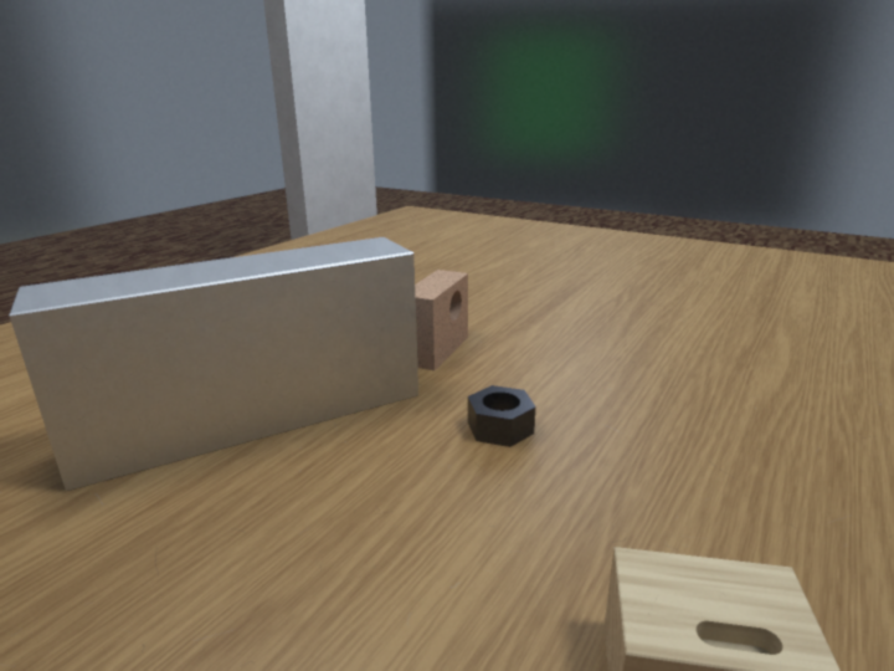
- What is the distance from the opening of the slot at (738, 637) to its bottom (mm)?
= 9
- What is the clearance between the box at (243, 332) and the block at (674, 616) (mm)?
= 212
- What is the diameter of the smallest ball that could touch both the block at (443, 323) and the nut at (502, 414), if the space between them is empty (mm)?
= 74
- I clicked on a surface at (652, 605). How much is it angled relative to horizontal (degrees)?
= 0
